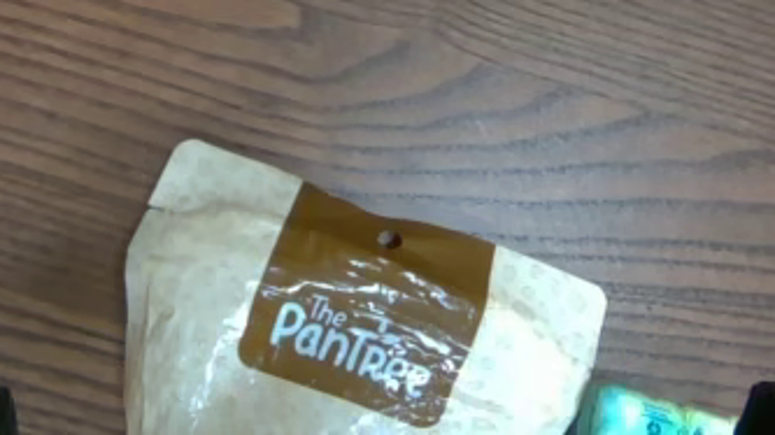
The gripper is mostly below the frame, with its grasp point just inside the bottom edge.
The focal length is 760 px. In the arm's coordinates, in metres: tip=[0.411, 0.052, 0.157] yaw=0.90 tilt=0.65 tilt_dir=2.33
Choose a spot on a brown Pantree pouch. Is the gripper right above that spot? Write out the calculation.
Brown Pantree pouch: pixel (361, 347)
Where the gripper would land: (317, 341)
Gap right in the picture ≈ 0.013 m
Gap up in the picture ≈ -0.002 m
Picture right, in the arm's axes = (cos(yaw), sin(yaw)) = (cos(0.90), sin(0.90)) = (0.622, 0.783)
Picture up, in the arm's axes = (-sin(yaw), cos(yaw)) = (-0.783, 0.622)
Move = gap right × picture right + gap up × picture up = 0.013 × (0.622, 0.783) + (-0.002) × (-0.783, 0.622) = (0.010, 0.009) m
Goal = tip + move = (0.411, 0.052) + (0.010, 0.009) = (0.421, 0.061) m
Distance to move = √(0.010² + 0.009²) = 0.013 m
Lined up (within 0.02 m)? 0.013 < 0.02, so yes
